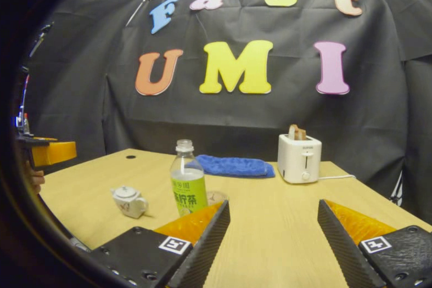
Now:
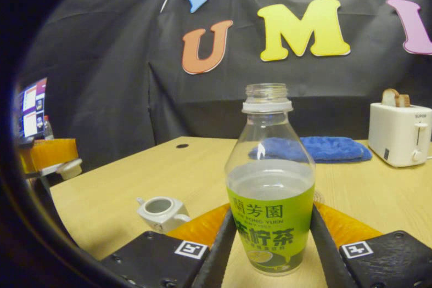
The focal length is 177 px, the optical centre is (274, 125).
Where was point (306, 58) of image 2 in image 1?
[234, 94]
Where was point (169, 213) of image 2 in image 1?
[133, 196]
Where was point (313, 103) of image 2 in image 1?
[236, 132]
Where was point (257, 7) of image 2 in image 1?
[205, 42]
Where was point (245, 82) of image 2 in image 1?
[185, 109]
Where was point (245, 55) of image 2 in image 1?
[188, 84]
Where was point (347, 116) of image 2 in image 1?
[263, 143]
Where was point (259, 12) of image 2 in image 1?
[205, 47]
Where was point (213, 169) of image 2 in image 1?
[157, 178]
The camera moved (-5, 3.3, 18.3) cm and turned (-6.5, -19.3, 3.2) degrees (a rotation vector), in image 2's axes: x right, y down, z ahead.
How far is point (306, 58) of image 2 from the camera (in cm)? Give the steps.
In image 1: (234, 94)
Lens distortion: too large to triangulate
Depth ≈ 62.5 cm
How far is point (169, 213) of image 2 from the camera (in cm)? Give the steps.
In image 1: (133, 196)
Lens distortion: too large to triangulate
Depth ≈ 16.2 cm
